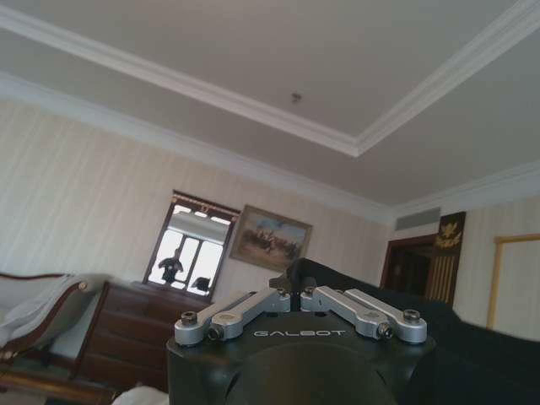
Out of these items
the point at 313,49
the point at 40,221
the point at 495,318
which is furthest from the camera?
the point at 40,221

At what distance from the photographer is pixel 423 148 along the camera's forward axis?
8.178 ft

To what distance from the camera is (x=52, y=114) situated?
3257 millimetres

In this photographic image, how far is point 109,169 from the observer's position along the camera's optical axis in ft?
10.822

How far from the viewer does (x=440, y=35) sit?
5.439ft

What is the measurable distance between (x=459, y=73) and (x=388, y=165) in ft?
3.960

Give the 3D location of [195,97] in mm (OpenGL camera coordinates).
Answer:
(-596, 864, -2627)

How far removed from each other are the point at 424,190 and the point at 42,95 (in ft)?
12.625

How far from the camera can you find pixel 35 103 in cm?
323.6

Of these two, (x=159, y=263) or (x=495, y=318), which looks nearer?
(x=495, y=318)

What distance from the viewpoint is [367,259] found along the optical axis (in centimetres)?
375.5

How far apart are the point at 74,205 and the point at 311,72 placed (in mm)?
2519

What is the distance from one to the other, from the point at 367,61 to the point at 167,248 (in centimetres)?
242.3

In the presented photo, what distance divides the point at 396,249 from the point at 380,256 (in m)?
0.256

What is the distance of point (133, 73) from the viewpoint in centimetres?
254.3

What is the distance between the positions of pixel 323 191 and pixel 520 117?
2084 mm

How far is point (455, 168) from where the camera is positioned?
2.643m

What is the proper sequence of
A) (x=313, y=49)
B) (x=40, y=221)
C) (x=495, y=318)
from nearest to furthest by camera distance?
(x=313, y=49) → (x=495, y=318) → (x=40, y=221)

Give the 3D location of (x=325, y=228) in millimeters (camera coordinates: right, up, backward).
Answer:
(605, -240, -3711)

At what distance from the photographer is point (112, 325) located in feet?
8.811

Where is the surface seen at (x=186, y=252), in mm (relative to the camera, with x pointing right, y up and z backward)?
(-842, -457, -3310)

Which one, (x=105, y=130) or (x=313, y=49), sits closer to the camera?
(x=313, y=49)

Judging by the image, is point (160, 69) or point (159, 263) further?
point (159, 263)
